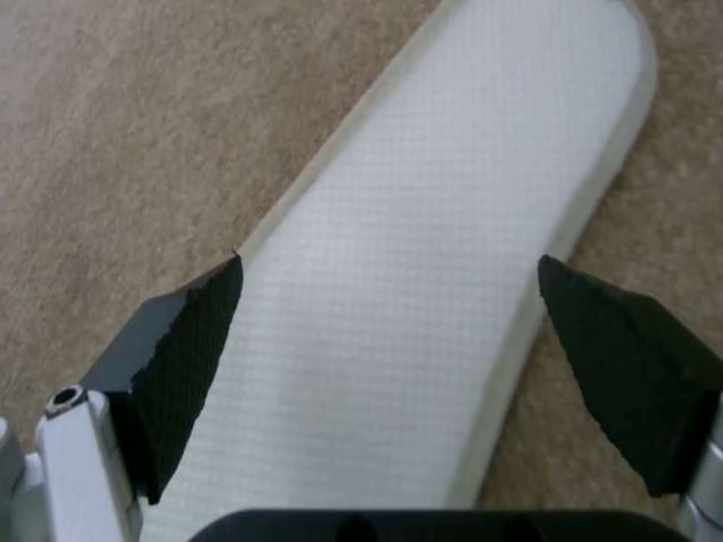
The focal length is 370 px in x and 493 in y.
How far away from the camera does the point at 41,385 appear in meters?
0.217

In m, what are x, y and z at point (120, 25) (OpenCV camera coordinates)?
(-0.211, -0.161, 0.314)

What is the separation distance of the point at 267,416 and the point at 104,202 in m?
0.201

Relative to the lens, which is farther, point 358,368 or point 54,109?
point 54,109

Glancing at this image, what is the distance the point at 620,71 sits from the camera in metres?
0.141

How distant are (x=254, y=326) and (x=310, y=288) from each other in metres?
0.029

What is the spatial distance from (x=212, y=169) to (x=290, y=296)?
11.0 cm

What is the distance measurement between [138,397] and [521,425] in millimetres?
115

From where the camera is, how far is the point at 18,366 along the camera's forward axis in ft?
0.758

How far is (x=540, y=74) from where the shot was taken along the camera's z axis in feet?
0.495

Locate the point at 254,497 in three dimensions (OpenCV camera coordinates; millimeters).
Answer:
(-40, 66, 136)

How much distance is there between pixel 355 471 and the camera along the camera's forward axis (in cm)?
12.9

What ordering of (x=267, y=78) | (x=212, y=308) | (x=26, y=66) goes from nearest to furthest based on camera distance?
(x=212, y=308) → (x=267, y=78) → (x=26, y=66)

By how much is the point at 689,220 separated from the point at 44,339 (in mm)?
340

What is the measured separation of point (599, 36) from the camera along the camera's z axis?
0.147 meters

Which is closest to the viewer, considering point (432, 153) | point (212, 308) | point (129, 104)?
point (212, 308)

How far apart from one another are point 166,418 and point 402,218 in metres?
0.103

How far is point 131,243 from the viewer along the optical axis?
23.4 cm

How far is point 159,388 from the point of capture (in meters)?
0.078

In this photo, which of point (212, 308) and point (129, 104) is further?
point (129, 104)

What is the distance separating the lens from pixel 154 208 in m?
0.237

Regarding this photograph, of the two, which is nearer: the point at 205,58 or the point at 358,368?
the point at 358,368

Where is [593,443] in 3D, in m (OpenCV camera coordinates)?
(0.076, 0.043, 0.117)
